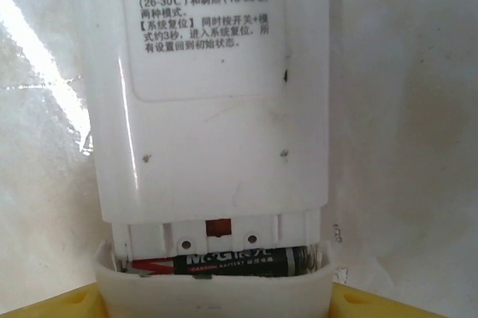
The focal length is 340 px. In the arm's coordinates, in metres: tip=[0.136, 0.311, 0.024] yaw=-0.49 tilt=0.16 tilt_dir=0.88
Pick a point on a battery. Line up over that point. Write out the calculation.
Battery: pixel (284, 262)
Where the gripper would land: (215, 299)
Error right in the picture: about 0.016 m
Error up in the picture: about 0.017 m
Picture right, in the arm's axes = (cos(yaw), sin(yaw)) = (cos(-0.49), sin(-0.49)) = (0.882, -0.471)
Picture up, in the arm's axes = (-sin(yaw), cos(yaw)) = (0.471, 0.882)
Move = error right * picture right + error up * picture up = 0.016 * (0.882, -0.471) + 0.017 * (0.471, 0.882) = (0.022, 0.007) m
New position = tip + move = (0.136, 0.311) + (0.022, 0.007) = (0.158, 0.318) m
Length of the move = sqrt(0.022^2 + 0.007^2) = 0.023 m
Lined up already (within 0.02 m)? 0.023 >= 0.02, so no
